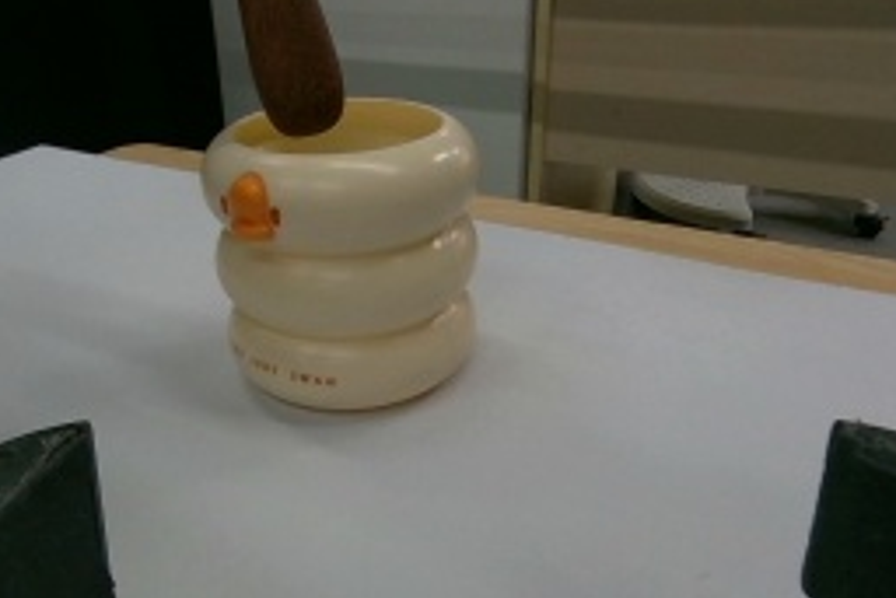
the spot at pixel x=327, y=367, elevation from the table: 0.025 m
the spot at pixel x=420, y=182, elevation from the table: 0.089 m
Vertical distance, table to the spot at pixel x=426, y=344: 0.026 m
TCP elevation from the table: 0.103 m
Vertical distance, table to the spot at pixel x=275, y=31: 0.134 m
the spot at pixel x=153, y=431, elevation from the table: 0.000 m
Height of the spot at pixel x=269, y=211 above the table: 0.085 m
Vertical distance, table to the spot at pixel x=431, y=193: 0.085 m
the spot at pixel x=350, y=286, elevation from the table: 0.056 m
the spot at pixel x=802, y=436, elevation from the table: 0.000 m
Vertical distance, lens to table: 0.171 m
